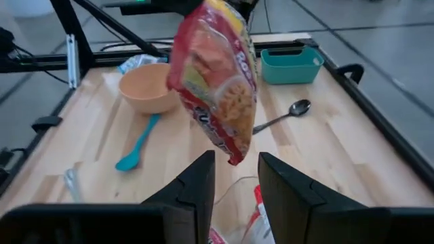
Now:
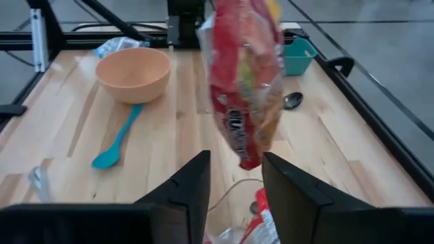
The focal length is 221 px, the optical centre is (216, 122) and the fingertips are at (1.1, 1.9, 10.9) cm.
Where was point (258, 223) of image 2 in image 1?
[256, 216]
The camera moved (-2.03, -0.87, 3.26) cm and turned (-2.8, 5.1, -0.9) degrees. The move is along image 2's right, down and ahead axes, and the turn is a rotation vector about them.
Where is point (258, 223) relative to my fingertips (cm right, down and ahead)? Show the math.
Same point in image 1: (256, 216)
Lens distortion: small
Without the rotation = (256, 216) rotated by (2.8, -5.1, 0.9) degrees = (234, 203)
Shift in x = 234 - 258 = -24 px
Pixels from centre = 234 - 216 = 18 px
Depth = (focal length * move right - pixels from centre * move ahead) / shift = (221 * (-2.03) - 18 * 3.26) / (-24) = (-448.63 - 58.68) / (-24) = -507.31 / (-24) = 21.1 cm
Right of the camera = (x - centre x) * depth / focal length = (258 - 216) * 21.1 / 221 = 4.0 cm
Down from the camera = (y - centre y) * depth / focal length = (223 - 122) * 21.1 / 221 = 9.6 cm
Offset = (right, down, depth) - fingertips = (4.0, 9.6, 21.1) - (1.1, 1.9, 10.9) = (2.9, 7.7, 10.2) cm
Is that point where the fingertips would close? no
